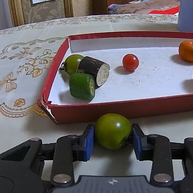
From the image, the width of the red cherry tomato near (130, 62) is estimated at 27 millimeters.
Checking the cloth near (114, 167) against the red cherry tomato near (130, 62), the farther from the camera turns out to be the red cherry tomato.
